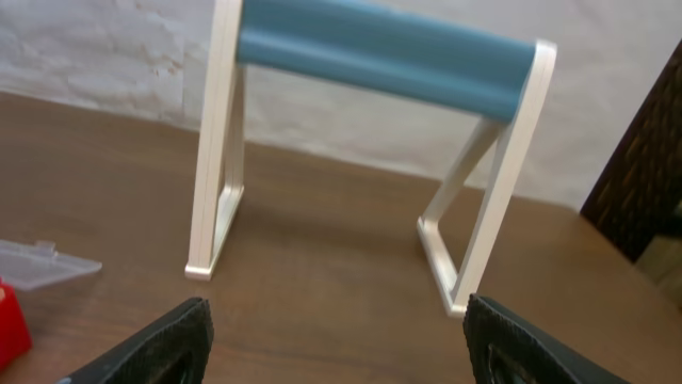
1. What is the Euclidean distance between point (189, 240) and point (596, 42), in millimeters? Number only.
706
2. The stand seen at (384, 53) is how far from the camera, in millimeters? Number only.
306
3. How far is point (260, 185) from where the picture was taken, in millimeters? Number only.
531
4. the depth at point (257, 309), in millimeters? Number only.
343
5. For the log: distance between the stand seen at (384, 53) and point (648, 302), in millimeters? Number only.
531
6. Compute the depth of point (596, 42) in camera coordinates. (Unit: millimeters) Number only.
586
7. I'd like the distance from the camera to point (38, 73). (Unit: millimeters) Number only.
584
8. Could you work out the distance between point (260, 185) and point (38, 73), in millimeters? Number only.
434
